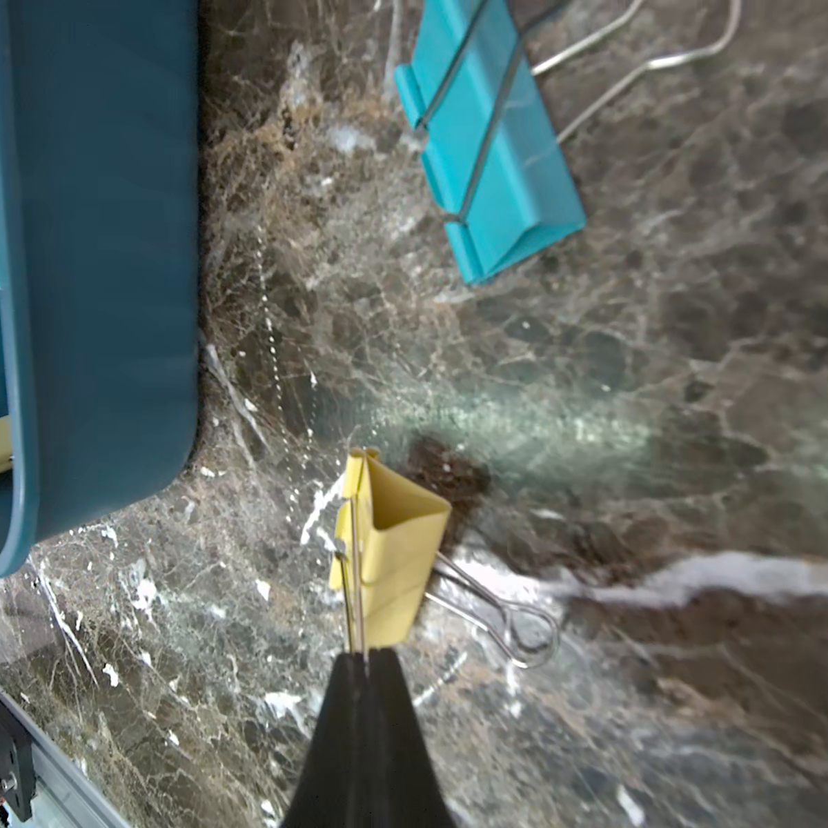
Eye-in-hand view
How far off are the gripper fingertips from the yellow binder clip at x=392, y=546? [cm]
about 2.7 cm
